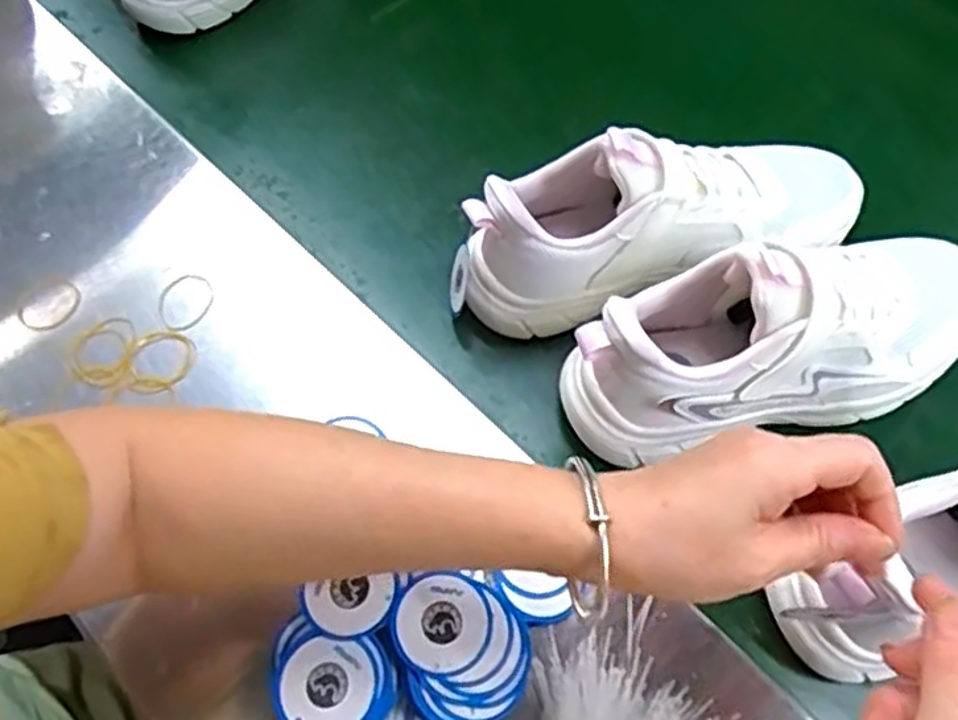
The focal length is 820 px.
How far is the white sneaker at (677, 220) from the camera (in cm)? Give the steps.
Edges: (451, 304), (857, 172)
Real size across the line of sight ≈ 26.8 cm
Apparent size = √((857 - 451)² + (304 - 172)²) = 427 px
Depth = focal length × real size / apparent size = 820 × 26.8 / 427 = 51.5 cm
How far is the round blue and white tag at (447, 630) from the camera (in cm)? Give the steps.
Edges: (391, 624), (492, 624)
Real size across the line of sight ≈ 4.9 cm
Apparent size = 492 - 391 = 101 px
Depth = focal length × real size / apparent size = 820 × 4.9 / 101 = 39.8 cm
